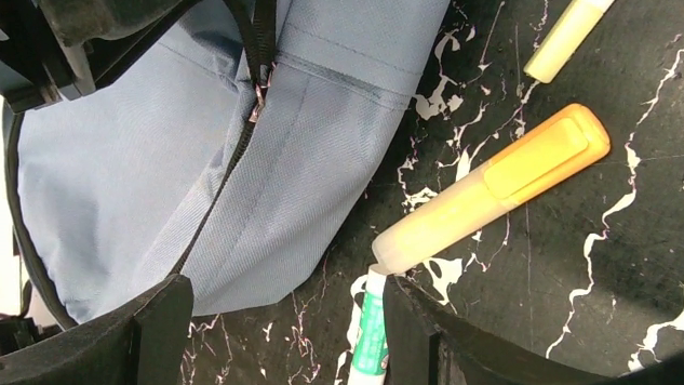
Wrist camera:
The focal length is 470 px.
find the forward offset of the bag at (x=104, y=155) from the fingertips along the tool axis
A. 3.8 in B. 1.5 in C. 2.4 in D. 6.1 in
D.
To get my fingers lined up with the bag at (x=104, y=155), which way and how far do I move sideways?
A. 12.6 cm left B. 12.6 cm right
A.
